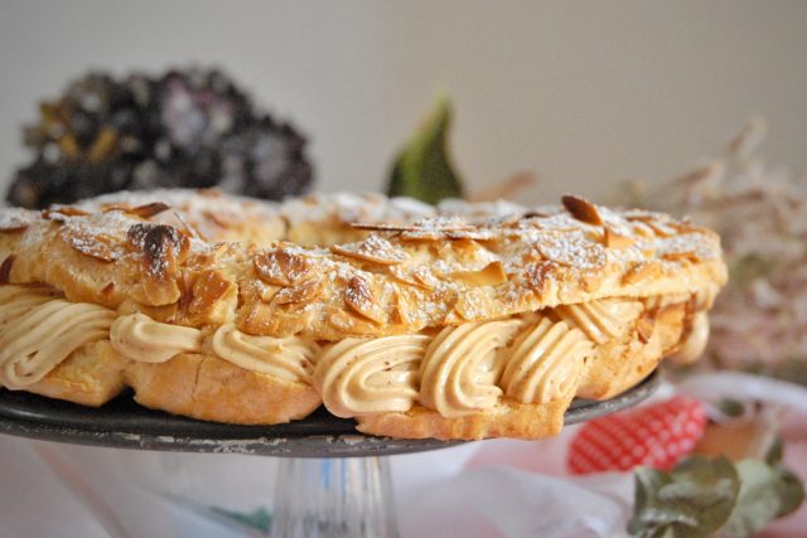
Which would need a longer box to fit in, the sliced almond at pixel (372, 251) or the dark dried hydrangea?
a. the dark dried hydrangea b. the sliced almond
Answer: a. the dark dried hydrangea
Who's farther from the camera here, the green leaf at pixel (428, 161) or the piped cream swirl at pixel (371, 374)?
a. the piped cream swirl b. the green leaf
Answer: b. the green leaf
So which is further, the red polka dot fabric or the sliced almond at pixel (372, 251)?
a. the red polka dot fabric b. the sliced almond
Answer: a. the red polka dot fabric
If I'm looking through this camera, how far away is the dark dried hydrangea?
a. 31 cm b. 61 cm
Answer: b. 61 cm
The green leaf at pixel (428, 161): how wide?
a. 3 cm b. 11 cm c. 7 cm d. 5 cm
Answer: a. 3 cm
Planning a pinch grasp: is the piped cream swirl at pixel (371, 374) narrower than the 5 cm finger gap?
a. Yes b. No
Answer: a. Yes
